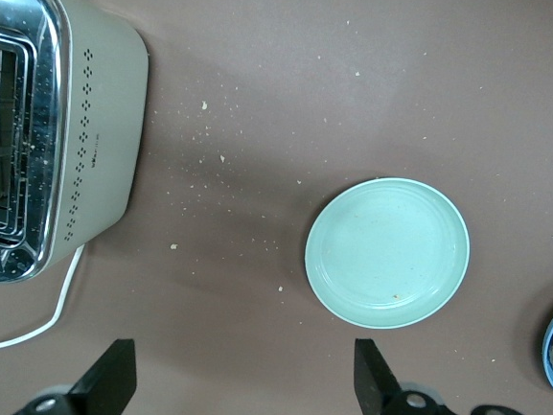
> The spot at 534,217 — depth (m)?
0.460 m.
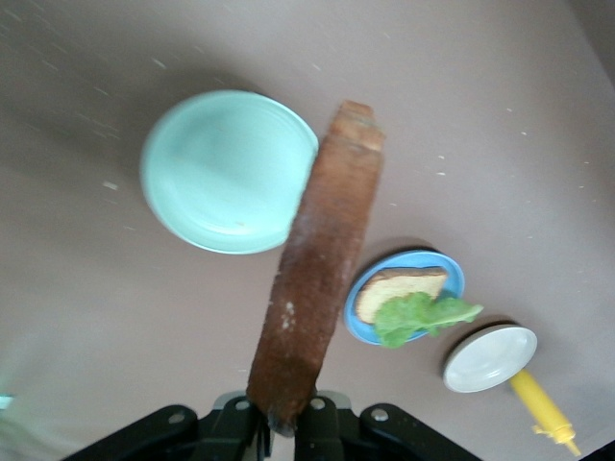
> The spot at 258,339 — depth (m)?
0.613 m.
